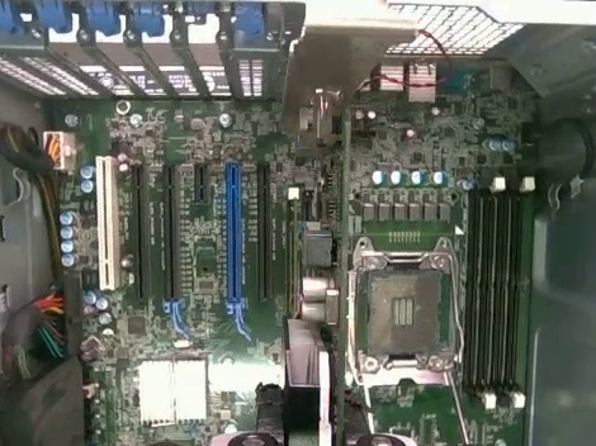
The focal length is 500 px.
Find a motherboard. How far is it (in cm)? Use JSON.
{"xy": [207, 233], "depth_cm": 33.5}
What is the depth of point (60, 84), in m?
0.284
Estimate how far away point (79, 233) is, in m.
0.329
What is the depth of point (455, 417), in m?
0.353
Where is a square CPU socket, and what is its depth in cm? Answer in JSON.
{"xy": [402, 297], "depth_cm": 34.3}
